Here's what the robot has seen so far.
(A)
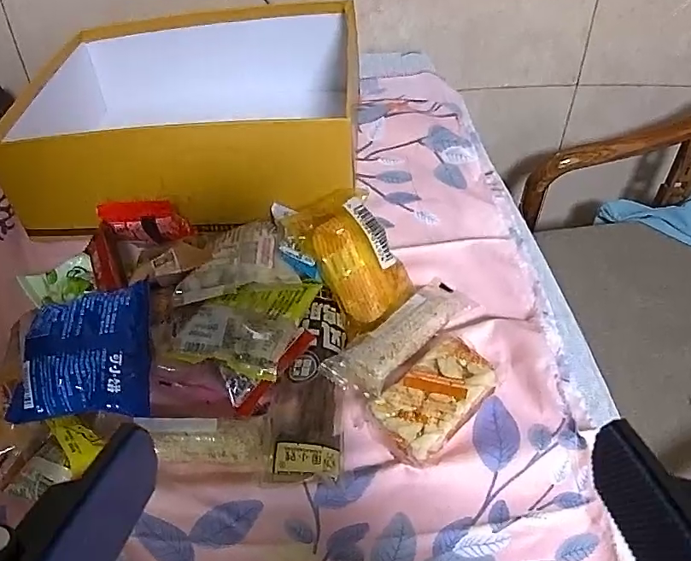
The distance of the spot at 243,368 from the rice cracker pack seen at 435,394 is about 12 cm.
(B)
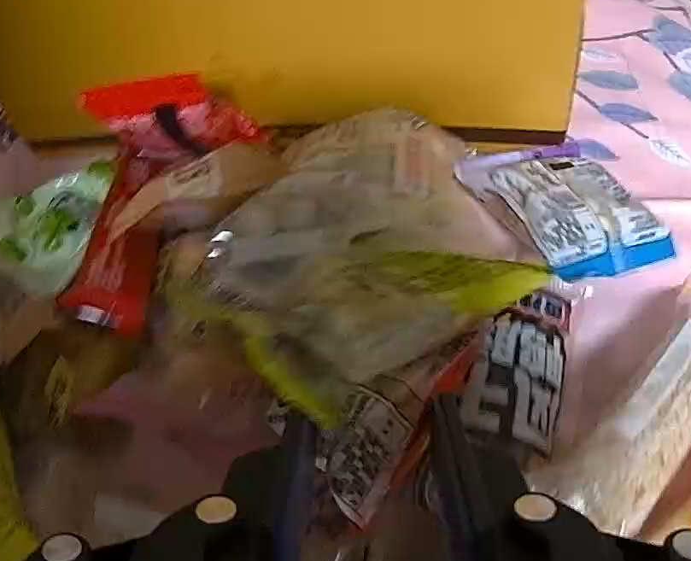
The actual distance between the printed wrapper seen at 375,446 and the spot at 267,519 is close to 5 cm.
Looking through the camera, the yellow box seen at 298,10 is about 18 cm away.
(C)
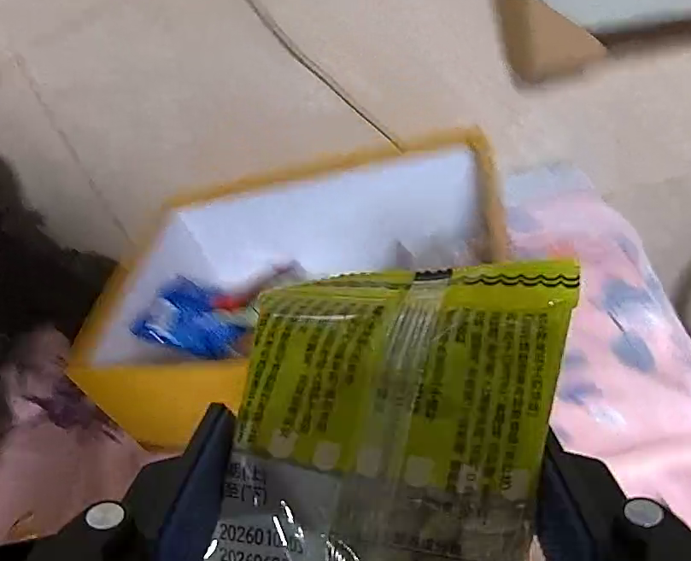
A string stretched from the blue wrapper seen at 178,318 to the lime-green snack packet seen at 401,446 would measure 39 cm.
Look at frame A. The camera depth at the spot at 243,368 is 30 cm.
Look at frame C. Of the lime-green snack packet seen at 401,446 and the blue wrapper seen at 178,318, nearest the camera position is the lime-green snack packet.
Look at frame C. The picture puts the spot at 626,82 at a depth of 47 cm.
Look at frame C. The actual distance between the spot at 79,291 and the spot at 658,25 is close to 67 cm.
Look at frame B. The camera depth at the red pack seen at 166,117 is 19 cm.
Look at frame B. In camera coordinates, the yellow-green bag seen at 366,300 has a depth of 14 cm.
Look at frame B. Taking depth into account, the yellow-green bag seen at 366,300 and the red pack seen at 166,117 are 12 cm apart.
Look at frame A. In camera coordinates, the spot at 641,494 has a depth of 8 cm.
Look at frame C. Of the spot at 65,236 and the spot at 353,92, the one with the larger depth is the spot at 65,236.
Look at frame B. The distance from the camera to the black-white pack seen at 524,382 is 15 cm.
